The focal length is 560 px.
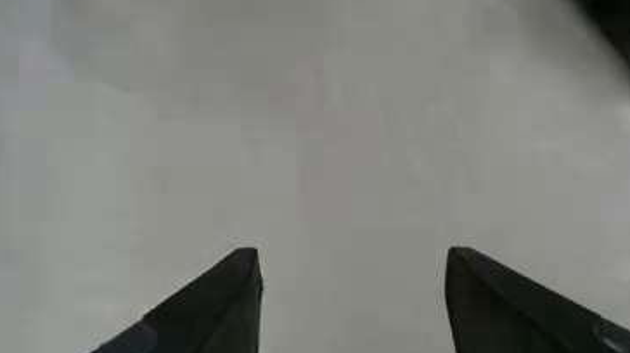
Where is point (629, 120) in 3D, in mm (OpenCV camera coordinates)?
(164, -29, 296)

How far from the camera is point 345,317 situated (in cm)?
23.6

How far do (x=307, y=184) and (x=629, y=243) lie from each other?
0.152 m

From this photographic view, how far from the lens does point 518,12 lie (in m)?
0.326

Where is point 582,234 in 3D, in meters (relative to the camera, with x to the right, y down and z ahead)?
(0.124, 0.027, 0.263)

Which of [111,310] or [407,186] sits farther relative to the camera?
[407,186]

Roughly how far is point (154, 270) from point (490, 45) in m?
0.215

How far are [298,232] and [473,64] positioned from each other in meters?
0.138

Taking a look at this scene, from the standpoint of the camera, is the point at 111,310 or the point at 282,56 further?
the point at 282,56

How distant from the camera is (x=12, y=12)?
0.306 meters

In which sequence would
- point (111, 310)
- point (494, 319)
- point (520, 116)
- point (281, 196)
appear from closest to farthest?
point (494, 319) < point (111, 310) < point (281, 196) < point (520, 116)

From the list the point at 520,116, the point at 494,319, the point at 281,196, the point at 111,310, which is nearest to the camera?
the point at 494,319

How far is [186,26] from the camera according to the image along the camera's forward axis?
0.308m

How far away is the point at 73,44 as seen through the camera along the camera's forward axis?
29.8 centimetres

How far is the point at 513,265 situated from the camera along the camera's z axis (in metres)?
0.253

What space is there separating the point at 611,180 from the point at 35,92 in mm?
293

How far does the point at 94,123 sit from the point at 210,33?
80 millimetres

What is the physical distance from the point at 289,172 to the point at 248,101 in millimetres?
46

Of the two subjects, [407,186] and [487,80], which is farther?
[487,80]

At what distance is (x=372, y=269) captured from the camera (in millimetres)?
248

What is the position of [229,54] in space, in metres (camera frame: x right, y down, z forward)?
(-0.046, -0.065, 0.300)

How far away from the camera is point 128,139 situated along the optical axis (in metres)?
0.272

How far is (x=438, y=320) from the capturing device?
0.238m
